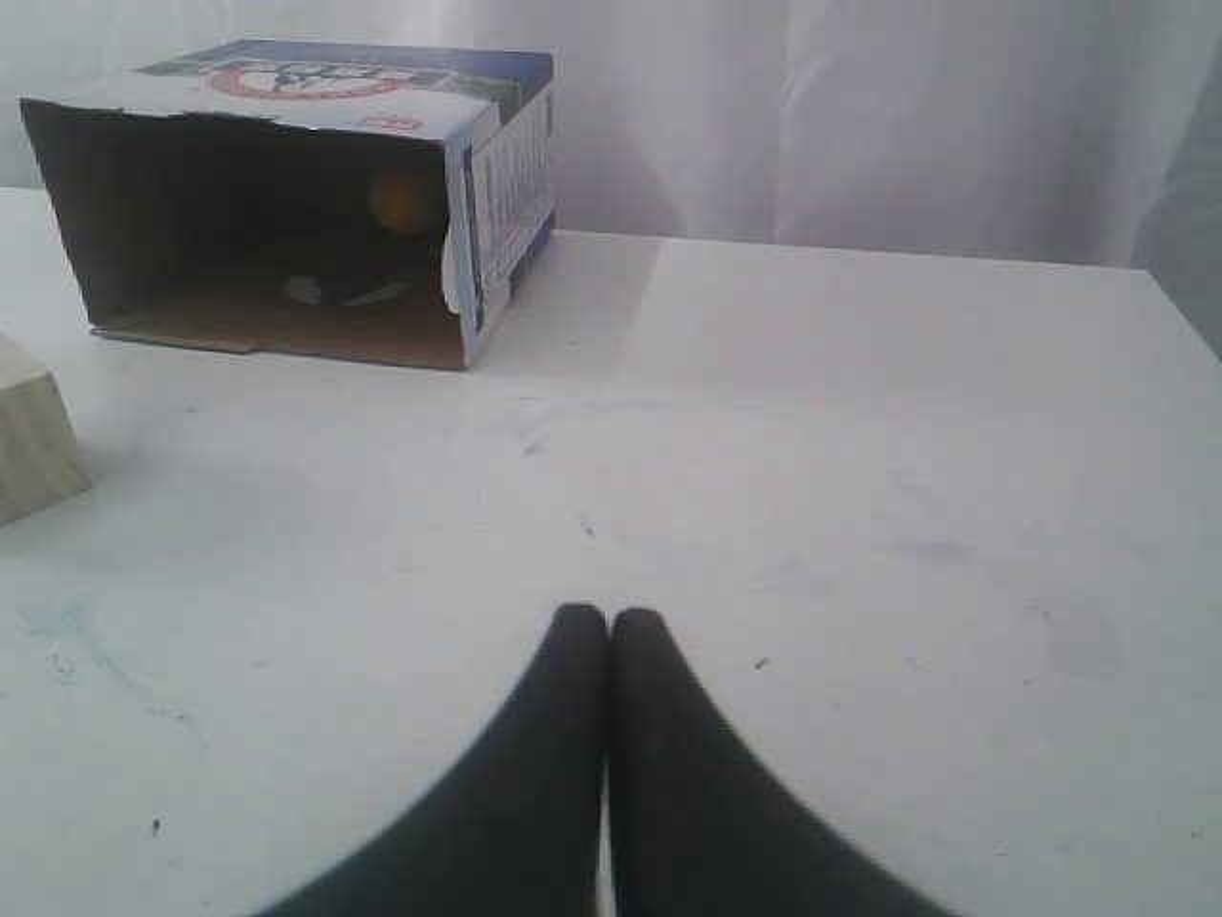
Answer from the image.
Would the test x < width / 2 evaluate to true for the yellow tennis ball? yes
To blur out the yellow tennis ball for privacy, which half of the image can stay sharp, left or right? right
